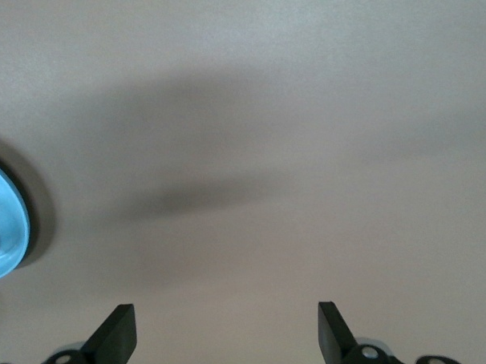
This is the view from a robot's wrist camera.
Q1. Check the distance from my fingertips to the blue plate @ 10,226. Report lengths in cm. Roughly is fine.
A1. 35 centimeters

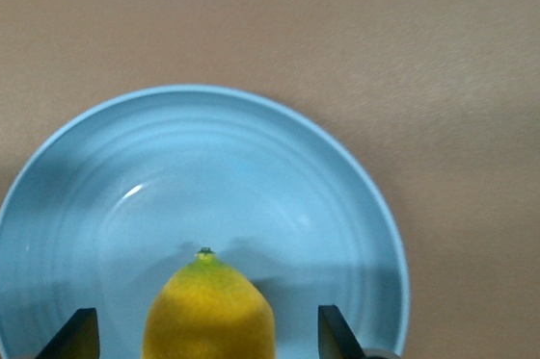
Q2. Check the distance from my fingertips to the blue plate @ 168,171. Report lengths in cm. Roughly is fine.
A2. 7 centimeters

